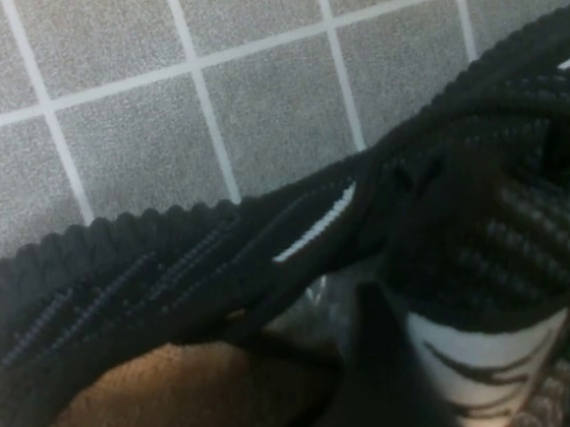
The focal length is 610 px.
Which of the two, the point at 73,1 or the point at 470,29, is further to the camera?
the point at 470,29

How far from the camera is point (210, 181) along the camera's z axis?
0.551 feet

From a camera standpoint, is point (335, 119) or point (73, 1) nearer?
point (73, 1)

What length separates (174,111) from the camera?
0.16 meters

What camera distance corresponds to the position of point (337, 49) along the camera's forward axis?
0.565 feet

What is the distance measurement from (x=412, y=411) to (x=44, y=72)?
0.13m

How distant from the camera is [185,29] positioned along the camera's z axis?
16.1 centimetres

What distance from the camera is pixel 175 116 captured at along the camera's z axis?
0.16 meters

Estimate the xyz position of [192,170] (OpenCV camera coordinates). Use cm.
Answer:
(-2.5, -1.2, 16.7)

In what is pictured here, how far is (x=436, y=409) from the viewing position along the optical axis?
0.07m

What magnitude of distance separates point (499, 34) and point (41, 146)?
133 millimetres

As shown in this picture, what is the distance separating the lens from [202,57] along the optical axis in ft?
0.54

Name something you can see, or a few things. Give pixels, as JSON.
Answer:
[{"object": "white tongue label", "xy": [480, 371]}, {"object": "knit collar", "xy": [201, 259]}]

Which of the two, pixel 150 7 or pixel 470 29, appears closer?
pixel 150 7

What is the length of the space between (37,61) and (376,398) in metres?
0.12

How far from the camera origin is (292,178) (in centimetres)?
17.4

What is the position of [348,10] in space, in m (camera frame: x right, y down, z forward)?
(0.018, -0.056, 0.171)
